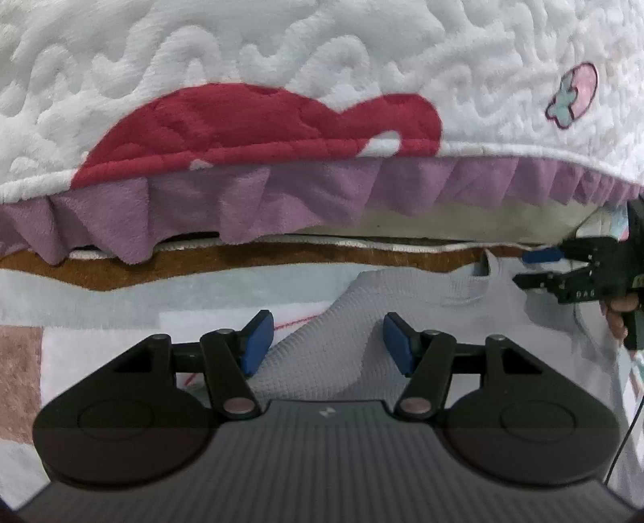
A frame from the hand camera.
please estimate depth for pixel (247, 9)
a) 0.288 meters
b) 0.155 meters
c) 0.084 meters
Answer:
c) 0.084 meters
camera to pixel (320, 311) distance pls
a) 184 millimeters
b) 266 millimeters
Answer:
a) 184 millimeters
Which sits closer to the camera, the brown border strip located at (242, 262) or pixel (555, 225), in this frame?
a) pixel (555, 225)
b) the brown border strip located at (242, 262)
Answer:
b) the brown border strip located at (242, 262)
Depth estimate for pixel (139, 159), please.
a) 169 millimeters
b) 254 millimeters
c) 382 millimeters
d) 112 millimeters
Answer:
d) 112 millimeters
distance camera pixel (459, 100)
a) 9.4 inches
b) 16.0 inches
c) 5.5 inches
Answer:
c) 5.5 inches
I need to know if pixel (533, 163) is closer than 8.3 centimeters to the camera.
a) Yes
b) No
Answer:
b) No
